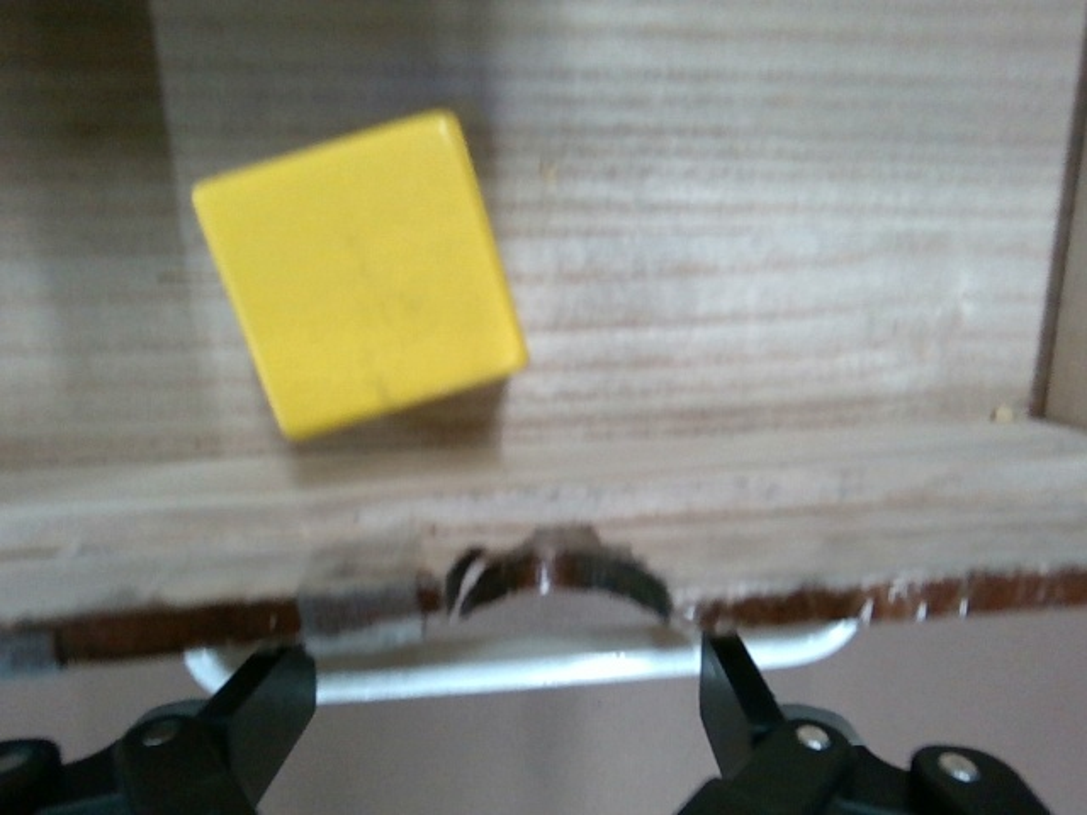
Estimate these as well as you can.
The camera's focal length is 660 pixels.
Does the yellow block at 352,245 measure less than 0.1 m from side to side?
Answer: yes
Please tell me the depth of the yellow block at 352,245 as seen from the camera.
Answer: 115 mm
